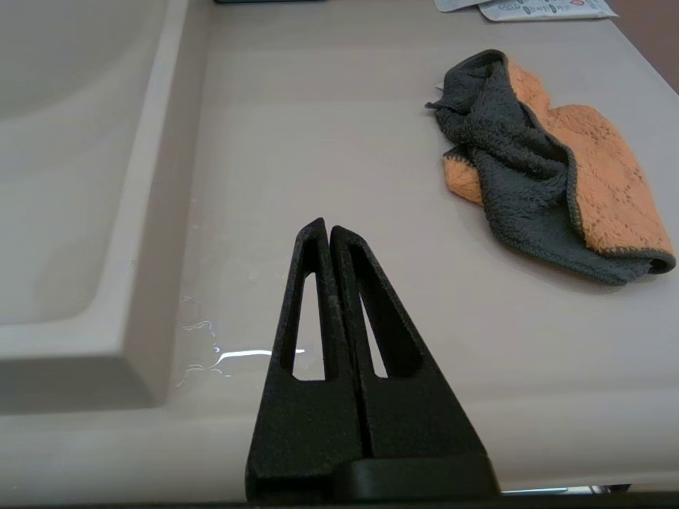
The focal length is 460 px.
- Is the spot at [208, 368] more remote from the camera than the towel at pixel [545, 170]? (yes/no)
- No
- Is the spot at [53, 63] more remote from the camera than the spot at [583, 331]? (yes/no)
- Yes
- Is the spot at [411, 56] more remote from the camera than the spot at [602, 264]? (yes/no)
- Yes
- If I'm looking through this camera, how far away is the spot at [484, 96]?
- 308 mm
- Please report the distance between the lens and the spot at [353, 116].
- 332 mm
